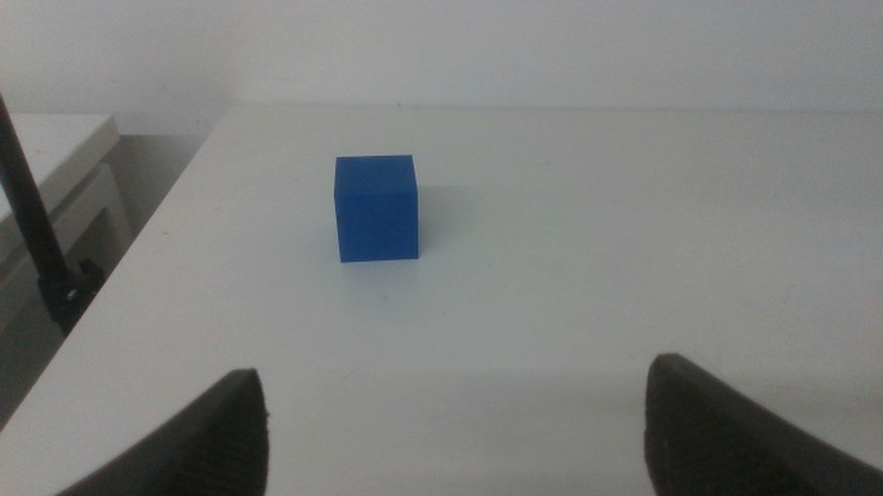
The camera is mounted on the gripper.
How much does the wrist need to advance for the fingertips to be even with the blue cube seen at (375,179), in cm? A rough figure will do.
27 cm
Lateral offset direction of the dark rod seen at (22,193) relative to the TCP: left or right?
left
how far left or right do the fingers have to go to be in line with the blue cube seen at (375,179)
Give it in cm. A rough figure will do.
4 cm to the left
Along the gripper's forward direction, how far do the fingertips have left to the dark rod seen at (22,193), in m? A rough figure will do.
0.31 m
